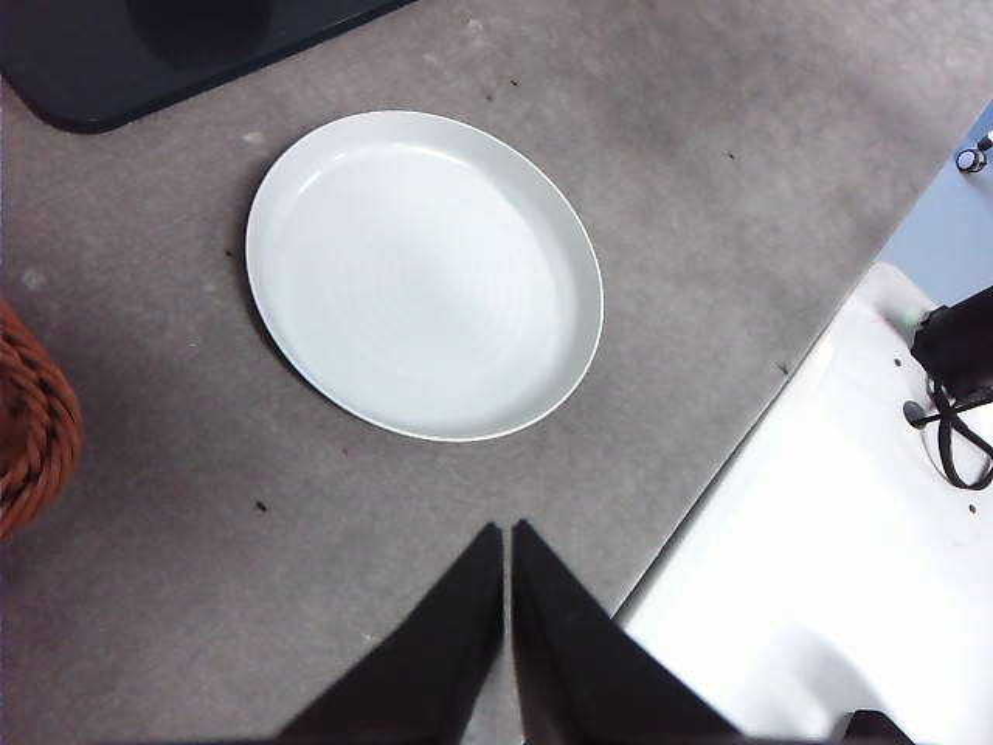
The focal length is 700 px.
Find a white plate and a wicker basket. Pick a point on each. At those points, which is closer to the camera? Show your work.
White plate: at (425, 272), depth ≈ 37.3 cm
Wicker basket: at (39, 404), depth ≈ 22.9 cm
Comparison: 22.9 < 37.3
Closer to the camera: wicker basket
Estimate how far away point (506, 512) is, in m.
0.35
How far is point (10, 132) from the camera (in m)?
0.32
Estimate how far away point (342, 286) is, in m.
0.35
